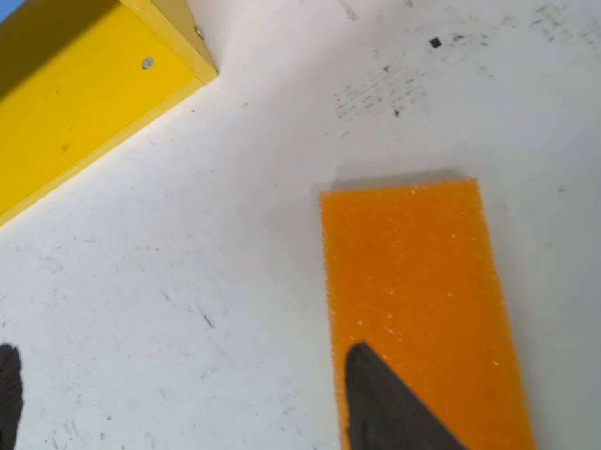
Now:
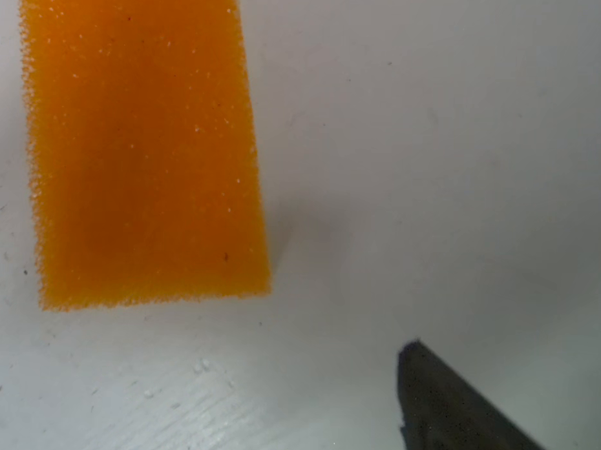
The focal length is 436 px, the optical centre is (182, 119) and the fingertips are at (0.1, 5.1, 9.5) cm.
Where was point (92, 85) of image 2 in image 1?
[380, 315]
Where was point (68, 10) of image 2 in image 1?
[359, 257]
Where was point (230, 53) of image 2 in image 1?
[494, 309]
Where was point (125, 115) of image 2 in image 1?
[409, 343]
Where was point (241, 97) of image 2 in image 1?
[508, 347]
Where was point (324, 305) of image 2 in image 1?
out of view
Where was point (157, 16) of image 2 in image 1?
[430, 272]
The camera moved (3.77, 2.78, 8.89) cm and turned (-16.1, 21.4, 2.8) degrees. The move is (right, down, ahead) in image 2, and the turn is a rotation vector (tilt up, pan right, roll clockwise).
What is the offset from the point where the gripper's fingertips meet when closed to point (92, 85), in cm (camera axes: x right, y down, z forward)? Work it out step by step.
Match in image 1: (380, 315)
Lens distortion: small
With the camera's turn undone = (380, 315) rotated by (16.1, -21.4, -2.8) degrees = (202, 165)
Shift in x = 202 - 92 = 110 px
Pixels from centre = 202 - 182 = 20 px
Depth = (focal length * move right - pixels from centre * move ahead) / shift = (436 * 3.77 - 20 * 8.89) / 110 = (1643.72 - 177.8) / 110 = 1465.92 / 110 = 13.3 cm
Right of the camera = (x - centre x) * depth / focal length = (92 - 182) * 13.3 / 436 = -2.7 cm
Down from the camera = (y - centre y) * depth / focal length = (85 - 119) * 13.3 / 436 = -1.0 cm
Offset = (right, down, depth) - fingertips = (-2.7, -1.0, 13.3) - (0.1, 5.1, 9.5) = (-2.8, -6.1, 3.8) cm
Between the fingers? no
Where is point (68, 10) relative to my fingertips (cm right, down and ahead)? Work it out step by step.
Match in image 1: (359, 257)
Lens distortion: small
With the camera's turn undone = (359, 257) rotated by (16.1, -21.4, -2.8) degrees = (186, 120)
Shift in x = 186 - 68 = 118 px
Pixels from centre = 186 - 182 = 4 px
Depth = (focal length * move right - pixels from centre * move ahead) / shift = (436 * 3.77 - 4 * 8.89) / 118 = (1643.72 - 35.56) / 118 = 1608.16 / 118 = 13.6 cm
Right of the camera: about -3.6 cm
Down from the camera: about -3.2 cm
Offset = (right, down, depth) - fingertips = (-3.6, -3.2, 13.6) - (0.1, 5.1, 9.5) = (-3.7, -8.3, 4.1) cm
Between the fingers? no
